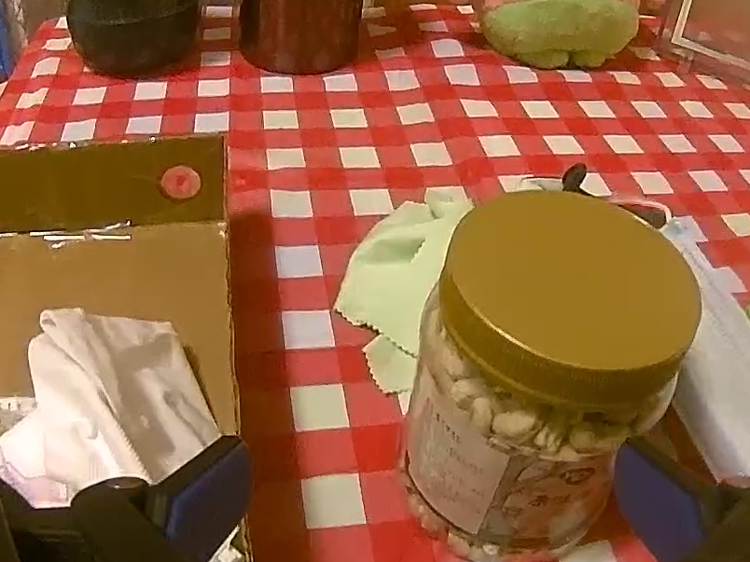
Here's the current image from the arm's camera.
Operator: Does the right side of the frame lie nearer to the gold-lidded jar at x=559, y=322 than the left side does?
Robot: yes
Operator: To group a napkin with the gold-lidded jar, which side of the photo, right or left, should it be placed on?
Robot: right
